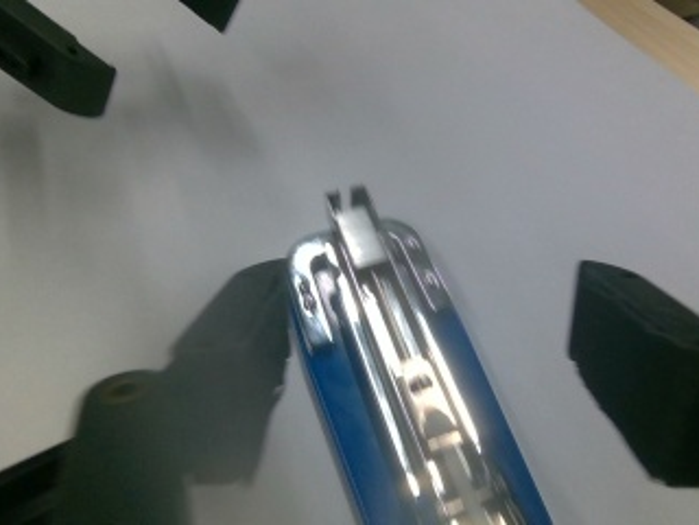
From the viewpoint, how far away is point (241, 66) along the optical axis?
290 millimetres

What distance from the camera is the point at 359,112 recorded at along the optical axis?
260 millimetres

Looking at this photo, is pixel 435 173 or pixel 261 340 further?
pixel 435 173

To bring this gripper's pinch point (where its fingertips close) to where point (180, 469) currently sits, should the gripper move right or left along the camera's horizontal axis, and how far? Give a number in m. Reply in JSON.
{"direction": "left", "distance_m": 0.038}

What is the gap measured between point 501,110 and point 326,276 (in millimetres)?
154

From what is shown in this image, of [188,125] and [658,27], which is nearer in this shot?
[188,125]

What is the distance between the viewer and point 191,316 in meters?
0.19

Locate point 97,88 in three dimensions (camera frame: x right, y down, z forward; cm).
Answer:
(-8.0, -5.6, 15.8)

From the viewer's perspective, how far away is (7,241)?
213mm

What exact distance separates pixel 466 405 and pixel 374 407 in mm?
27

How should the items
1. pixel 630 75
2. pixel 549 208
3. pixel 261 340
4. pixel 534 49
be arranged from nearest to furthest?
pixel 261 340 < pixel 549 208 < pixel 630 75 < pixel 534 49

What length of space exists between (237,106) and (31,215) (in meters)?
0.11

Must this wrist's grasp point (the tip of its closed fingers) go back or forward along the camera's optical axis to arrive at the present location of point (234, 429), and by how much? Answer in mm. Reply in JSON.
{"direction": "back", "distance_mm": 39}

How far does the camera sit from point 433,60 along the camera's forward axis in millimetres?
290

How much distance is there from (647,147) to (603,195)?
4.9 centimetres

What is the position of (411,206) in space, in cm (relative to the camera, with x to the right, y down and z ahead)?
(2.9, -2.5, 21.6)

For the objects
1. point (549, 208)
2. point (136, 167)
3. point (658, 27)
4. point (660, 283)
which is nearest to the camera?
point (660, 283)

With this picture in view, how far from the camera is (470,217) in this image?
21.0 centimetres

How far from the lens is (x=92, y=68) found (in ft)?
0.50

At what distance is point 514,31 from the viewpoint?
1.014 ft

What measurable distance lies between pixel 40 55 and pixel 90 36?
0.637 ft

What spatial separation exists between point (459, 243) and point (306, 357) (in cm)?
8.4

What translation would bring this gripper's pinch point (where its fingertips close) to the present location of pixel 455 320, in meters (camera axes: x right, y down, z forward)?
(0.019, 0.014, 0.052)

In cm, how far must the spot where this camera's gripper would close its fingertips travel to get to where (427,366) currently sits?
3.9

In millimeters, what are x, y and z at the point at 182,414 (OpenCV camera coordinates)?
(-22, 21, 66)

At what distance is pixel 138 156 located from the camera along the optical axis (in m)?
0.24

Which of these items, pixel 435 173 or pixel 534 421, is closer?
pixel 534 421
